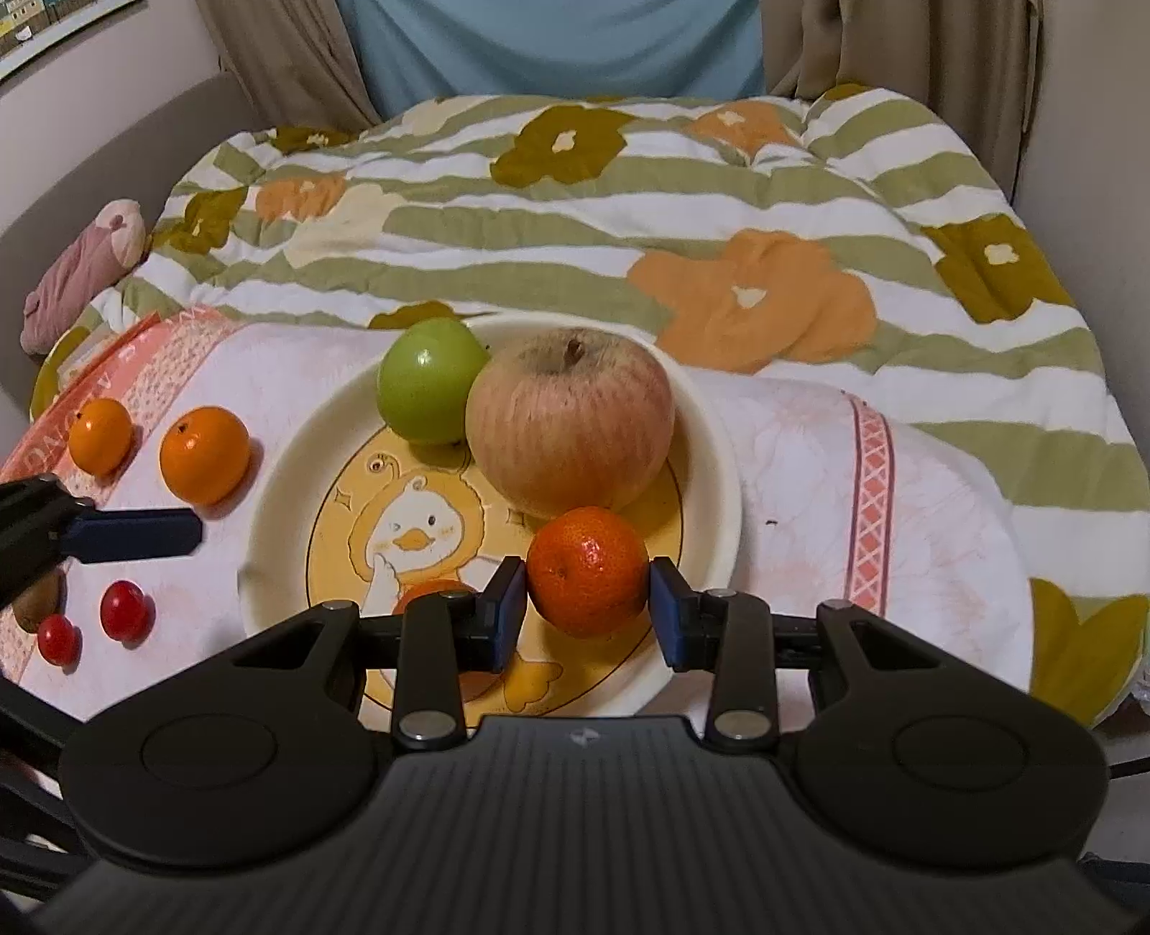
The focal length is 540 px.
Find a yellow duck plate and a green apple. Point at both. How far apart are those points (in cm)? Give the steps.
Yellow duck plate: pixel (274, 518), depth ≈ 20.7 cm
Green apple: pixel (430, 381), depth ≈ 21.4 cm
Offset across the image ≈ 9.3 cm
Depth offset = 21.4 − 20.7 = 0.7 cm
Distance = √(offset across the image² + depth offset²) = √(9.3² + 0.7²) = 9.3 cm
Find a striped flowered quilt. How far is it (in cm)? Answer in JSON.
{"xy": [646, 179], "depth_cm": 67.1}
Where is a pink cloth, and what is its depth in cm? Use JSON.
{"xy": [806, 461], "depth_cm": 21.3}
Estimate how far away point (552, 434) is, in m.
0.17
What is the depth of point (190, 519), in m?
0.15
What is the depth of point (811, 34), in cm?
71.8
